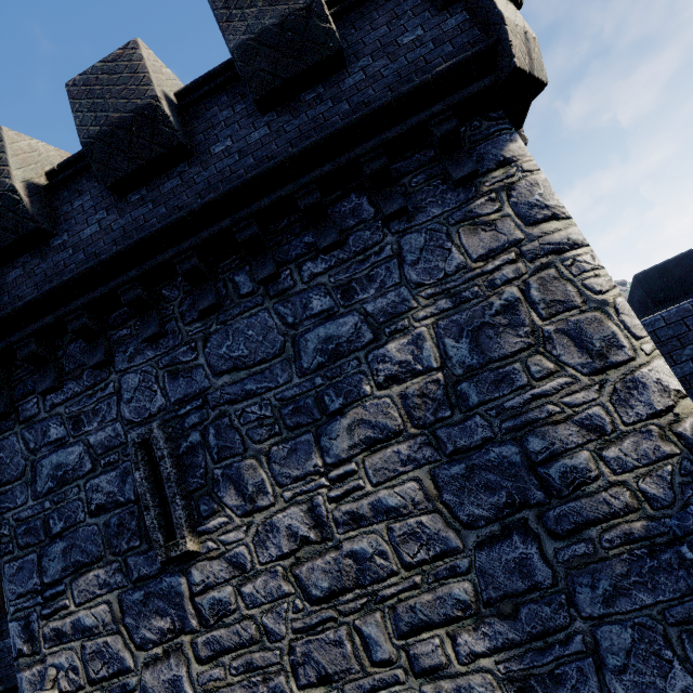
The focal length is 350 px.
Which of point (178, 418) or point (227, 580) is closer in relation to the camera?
point (227, 580)

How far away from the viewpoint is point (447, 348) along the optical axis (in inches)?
173

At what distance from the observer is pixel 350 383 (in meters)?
4.60

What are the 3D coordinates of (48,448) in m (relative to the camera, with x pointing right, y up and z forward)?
(-4.70, -1.61, 5.46)

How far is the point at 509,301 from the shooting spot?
170 inches

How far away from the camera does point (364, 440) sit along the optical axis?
4.45 metres

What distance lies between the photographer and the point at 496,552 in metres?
3.94

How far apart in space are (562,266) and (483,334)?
4.11 feet

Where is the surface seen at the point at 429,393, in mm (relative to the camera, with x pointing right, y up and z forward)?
(1043, -593, 4363)

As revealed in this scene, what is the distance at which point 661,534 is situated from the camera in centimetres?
365

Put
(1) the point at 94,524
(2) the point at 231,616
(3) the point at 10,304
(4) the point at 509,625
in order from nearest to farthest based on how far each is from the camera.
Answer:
(4) the point at 509,625 < (2) the point at 231,616 < (1) the point at 94,524 < (3) the point at 10,304

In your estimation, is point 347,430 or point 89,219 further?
point 89,219

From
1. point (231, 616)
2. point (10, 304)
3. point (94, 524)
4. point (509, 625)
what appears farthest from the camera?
point (10, 304)

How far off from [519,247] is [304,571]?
491 cm

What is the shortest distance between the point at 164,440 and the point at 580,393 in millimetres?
5465

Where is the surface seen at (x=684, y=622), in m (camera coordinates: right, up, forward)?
(3.42, -2.78, 3.50)

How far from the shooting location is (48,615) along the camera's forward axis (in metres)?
5.02

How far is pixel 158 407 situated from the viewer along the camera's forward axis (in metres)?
5.16

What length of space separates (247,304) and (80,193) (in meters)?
3.31

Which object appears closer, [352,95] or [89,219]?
[352,95]

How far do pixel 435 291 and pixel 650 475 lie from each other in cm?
309

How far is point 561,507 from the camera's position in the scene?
3877mm

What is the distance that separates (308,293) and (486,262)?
2.42 m
